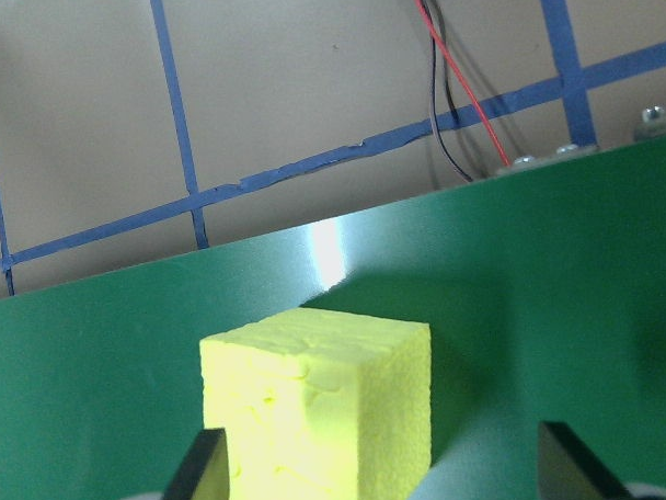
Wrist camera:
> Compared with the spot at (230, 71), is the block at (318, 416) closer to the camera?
Yes.
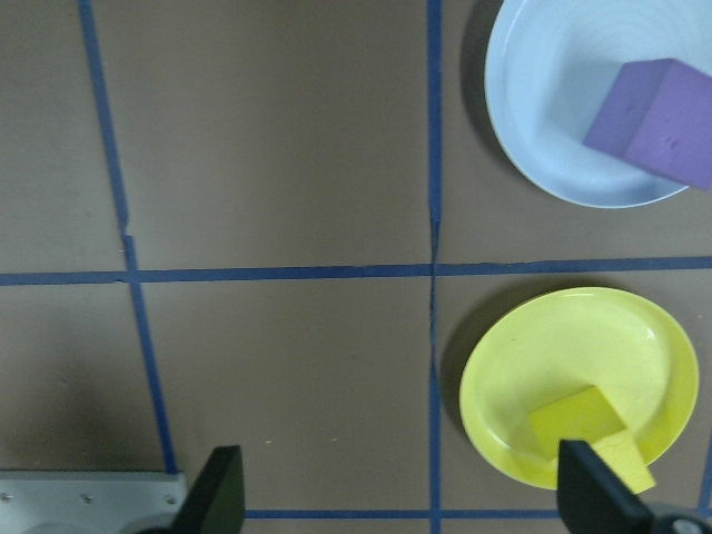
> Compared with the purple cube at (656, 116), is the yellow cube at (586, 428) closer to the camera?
No.
